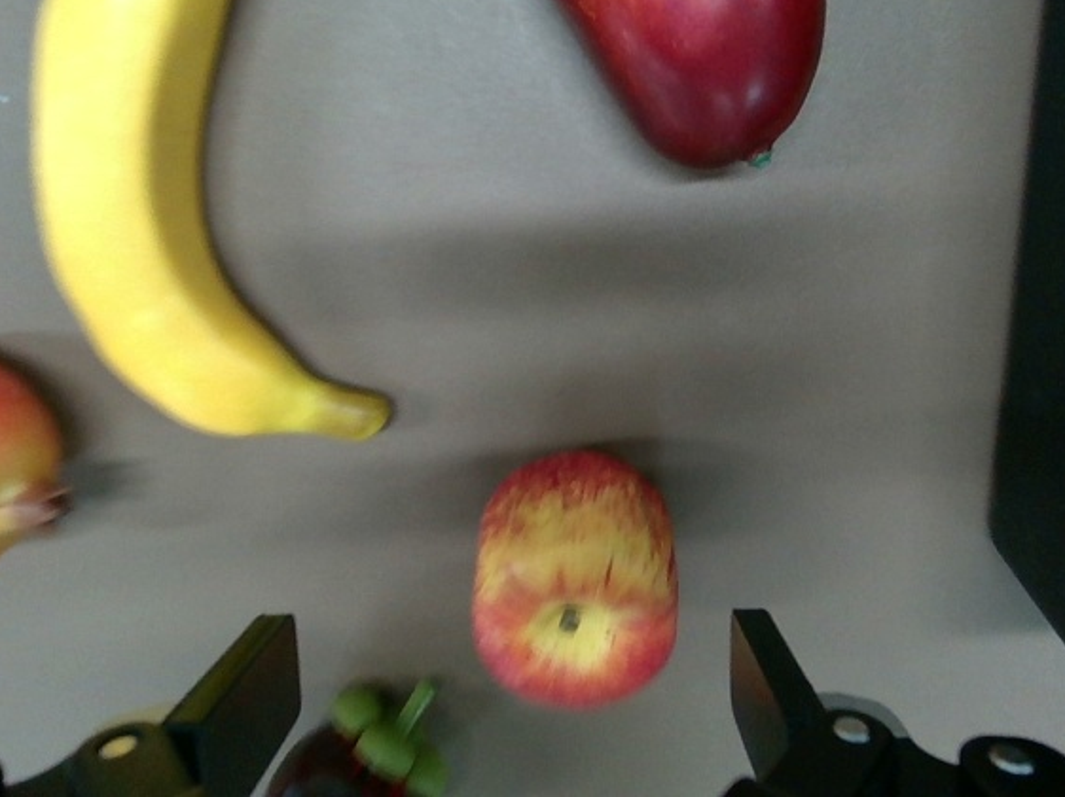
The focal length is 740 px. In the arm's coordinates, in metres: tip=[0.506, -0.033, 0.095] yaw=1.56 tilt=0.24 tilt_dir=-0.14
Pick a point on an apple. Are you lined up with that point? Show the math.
Apple: at (573, 606)
Where the gripper would land: (539, 470)
Gap right in the image ≈ 0.011 m
Gap up in the image ≈ -0.026 m
Image right, in the arm's axes = (cos(yaw), sin(yaw)) = (cos(1.56), sin(1.56)) = (0.011, 1.000)
Image up, in the arm's axes = (-sin(yaw), cos(yaw)) = (-1.000, 0.011)
Move = gap right · image right + gap up · image up = 0.011 · (0.011, 1.000) + (-0.026) · (-1.000, 0.011) = (0.026, 0.011) m
Goal = tip + move = (0.506, -0.033) + (0.026, 0.011) = (0.532, -0.022) m
Distance to move = √(0.026² + 0.011²) = 0.028 m
Lined up (within 0.02 m)? 0.028 ≥ 0.02, so no
